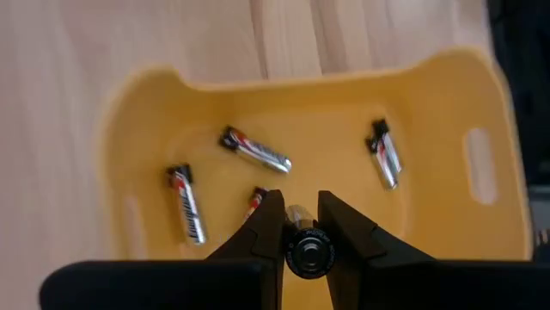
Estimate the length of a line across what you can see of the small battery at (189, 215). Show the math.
Actual span ≈ 5.0 cm
Edges: (177, 165), (196, 244)
Span in pixels = √((196 - 177)² + (244 - 165)²) = 81 px
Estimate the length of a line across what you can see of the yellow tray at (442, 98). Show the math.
Actual span ≈ 24.8 cm
Edges: (99, 154), (517, 154)
Span in pixels = 517 - 99 = 418 px
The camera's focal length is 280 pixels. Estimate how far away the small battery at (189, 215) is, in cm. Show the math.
Depth = focal length · actual span / span in pixels = 280 · 5.0 / 81 = 17.3 cm
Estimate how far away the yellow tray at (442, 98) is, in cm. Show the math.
Depth = focal length · actual span / span in pixels = 280 · 24.8 / 418 = 16.6 cm
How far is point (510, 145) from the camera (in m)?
0.162
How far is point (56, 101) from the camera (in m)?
0.160
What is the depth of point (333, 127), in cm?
21.2
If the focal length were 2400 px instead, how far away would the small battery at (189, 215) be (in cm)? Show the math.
Depth = focal length · actual span / span in pixels = 2400 · 5.0 / 81 = 148.1 cm
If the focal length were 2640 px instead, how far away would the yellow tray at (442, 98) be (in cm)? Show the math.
Depth = focal length · actual span / span in pixels = 2640 · 24.8 / 418 = 156.6 cm
